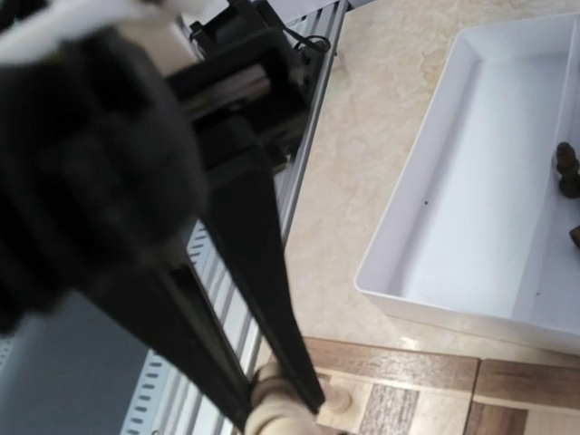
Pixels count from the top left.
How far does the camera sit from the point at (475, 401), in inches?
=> roughly 8.5in
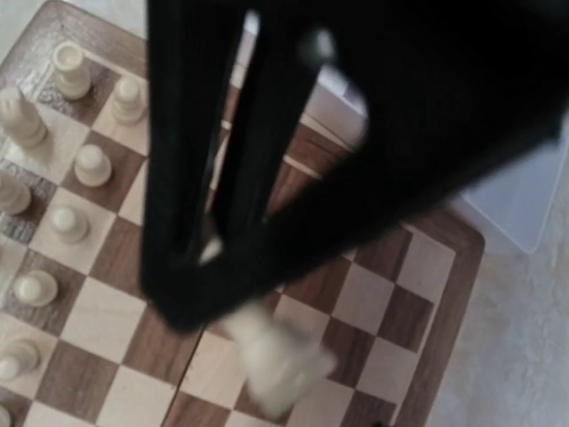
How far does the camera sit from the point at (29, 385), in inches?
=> roughly 7.0in
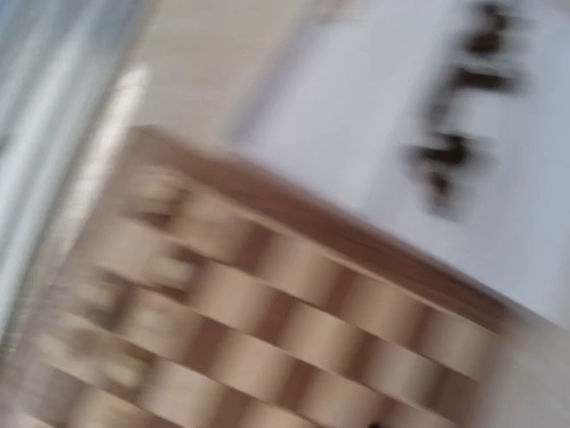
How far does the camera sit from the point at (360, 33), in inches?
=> roughly 12.5in
